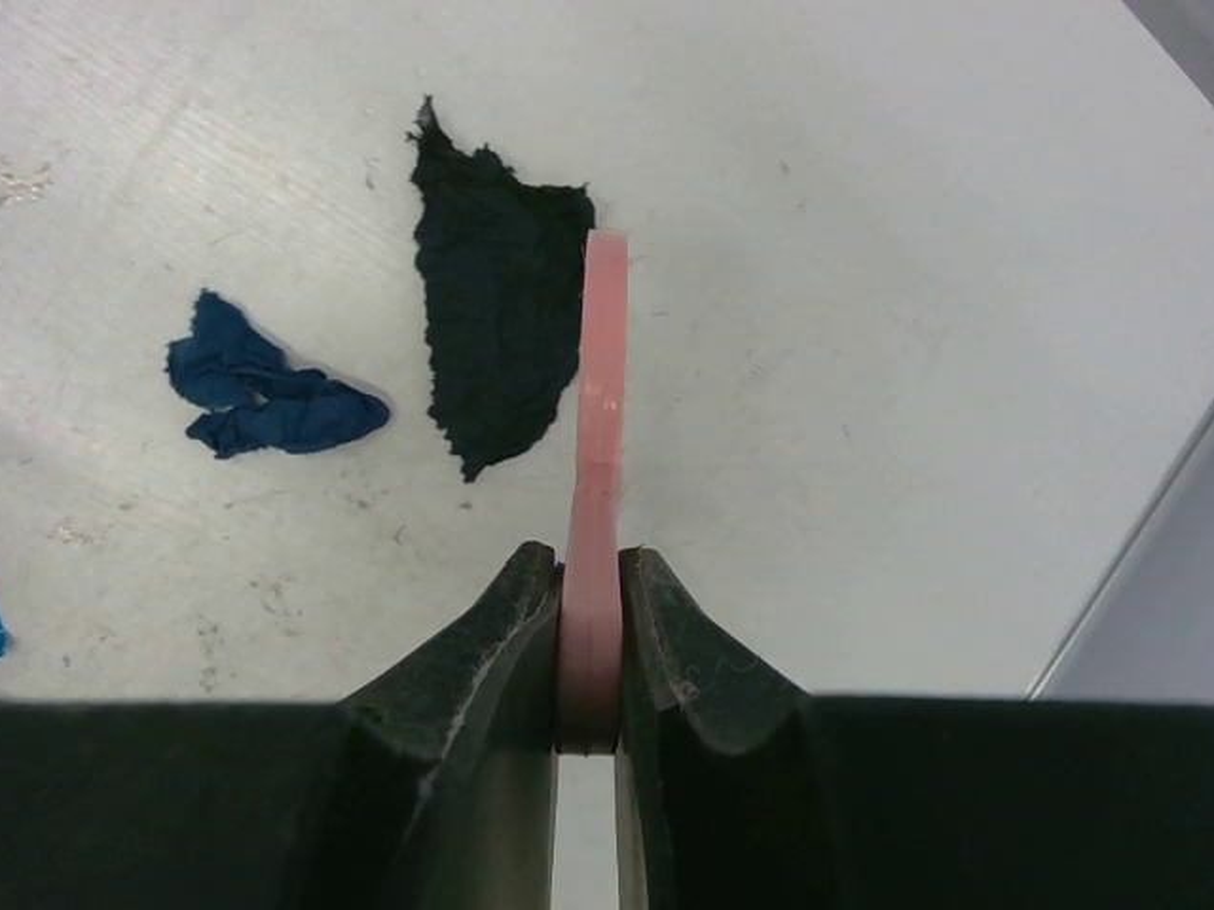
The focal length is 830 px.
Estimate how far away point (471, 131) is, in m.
0.319
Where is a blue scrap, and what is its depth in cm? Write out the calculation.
Position in the image: (275, 406)
Endpoints: (170, 345), (329, 448)
Apparent span = sqrt((329 - 170)^2 + (448 - 345)^2) = 189 px
Actual span ≈ 6.9 cm
Distance from the camera = focal length * actual span / apparent span = 830 * 6.9 / 189 = 30.3 cm
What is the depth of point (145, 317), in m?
0.300
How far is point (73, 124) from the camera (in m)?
0.284
